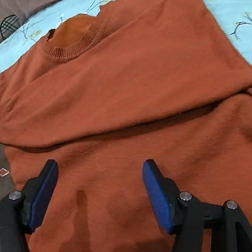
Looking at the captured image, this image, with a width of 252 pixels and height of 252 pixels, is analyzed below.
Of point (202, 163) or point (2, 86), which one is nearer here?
point (202, 163)

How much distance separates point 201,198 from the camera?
0.346 feet

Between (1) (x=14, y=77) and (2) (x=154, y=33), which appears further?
(1) (x=14, y=77)

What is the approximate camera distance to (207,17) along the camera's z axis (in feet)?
0.53

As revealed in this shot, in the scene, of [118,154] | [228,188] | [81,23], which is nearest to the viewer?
[228,188]

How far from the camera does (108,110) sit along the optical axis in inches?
7.07

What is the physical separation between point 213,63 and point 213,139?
85 millimetres

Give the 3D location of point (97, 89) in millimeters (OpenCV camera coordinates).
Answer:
(-34, -45, 204)

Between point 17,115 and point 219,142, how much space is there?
290 mm

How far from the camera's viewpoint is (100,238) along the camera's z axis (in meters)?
0.12

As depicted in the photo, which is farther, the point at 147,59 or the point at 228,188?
the point at 147,59

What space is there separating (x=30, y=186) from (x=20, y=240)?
0.130 feet

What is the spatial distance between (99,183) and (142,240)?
66 millimetres

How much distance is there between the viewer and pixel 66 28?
0.27 m

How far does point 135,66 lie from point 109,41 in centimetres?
7.8

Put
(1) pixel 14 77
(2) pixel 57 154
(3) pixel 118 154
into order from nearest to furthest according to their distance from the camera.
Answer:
1. (3) pixel 118 154
2. (2) pixel 57 154
3. (1) pixel 14 77

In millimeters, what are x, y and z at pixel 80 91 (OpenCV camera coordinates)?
(-60, -45, 215)

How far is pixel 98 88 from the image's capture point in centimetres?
20.5

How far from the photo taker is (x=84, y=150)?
17.5 cm

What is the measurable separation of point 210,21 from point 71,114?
21.3 centimetres

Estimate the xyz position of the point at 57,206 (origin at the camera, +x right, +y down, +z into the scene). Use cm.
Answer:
(-6.9, 8.6, 15.4)

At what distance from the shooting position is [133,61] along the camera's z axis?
199mm

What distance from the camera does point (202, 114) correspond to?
134 millimetres
